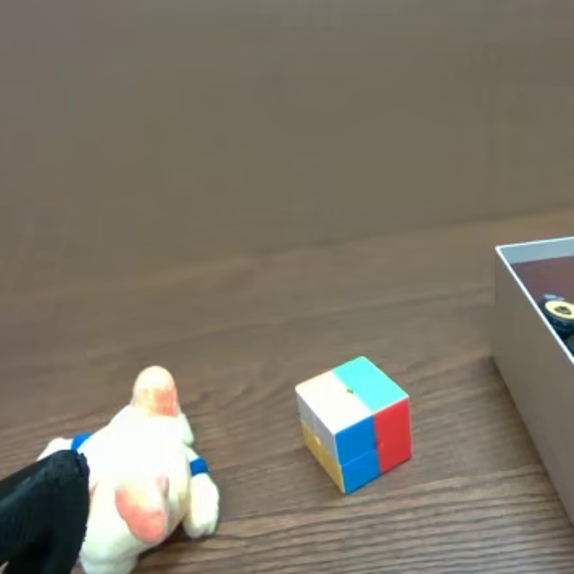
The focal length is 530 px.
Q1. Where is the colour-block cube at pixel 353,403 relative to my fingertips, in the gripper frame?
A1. right: 0.5 cm; down: 11.2 cm; forward: 16.3 cm

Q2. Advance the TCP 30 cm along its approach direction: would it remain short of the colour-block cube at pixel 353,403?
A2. no

